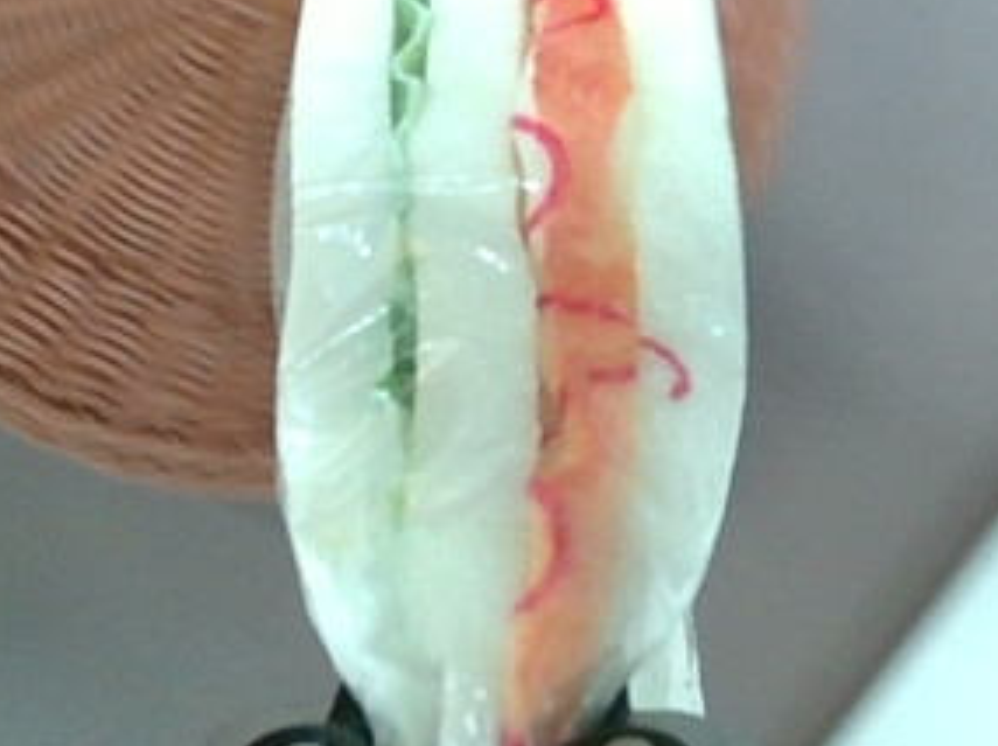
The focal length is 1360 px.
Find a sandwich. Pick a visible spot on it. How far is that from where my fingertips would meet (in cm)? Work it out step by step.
Where the fingertips would meet: pixel (507, 649), depth ≈ 16.3 cm
Sandwich: pixel (513, 302), depth ≈ 13.4 cm
Forward = object depth - fingertip depth = 13.4 - 16.3 = -2.9 cm
Right of the fingertips ≈ 0.3 cm
Down from the fingertips ≈ -4.4 cm
Straight-line distance = √(forward² + right² + down²) = √((-2.9)² + 0.3² + (-4.4)²) = 5.3 cm
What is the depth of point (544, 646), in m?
0.125
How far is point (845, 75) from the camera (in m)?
0.404
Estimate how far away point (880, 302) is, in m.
0.418
